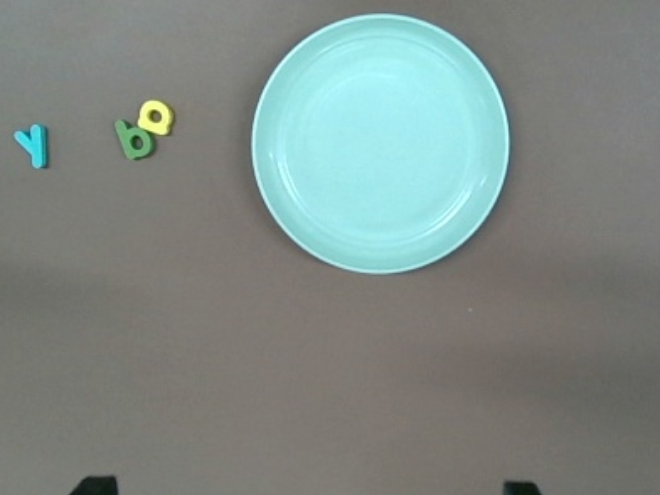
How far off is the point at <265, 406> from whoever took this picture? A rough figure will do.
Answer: 59 cm
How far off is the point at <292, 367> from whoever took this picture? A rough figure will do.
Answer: 58 cm
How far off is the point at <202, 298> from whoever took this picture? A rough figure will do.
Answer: 57 cm
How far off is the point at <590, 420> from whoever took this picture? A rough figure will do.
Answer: 56 cm
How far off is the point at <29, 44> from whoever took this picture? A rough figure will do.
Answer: 53 cm
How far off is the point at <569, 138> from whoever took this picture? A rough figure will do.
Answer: 51 cm
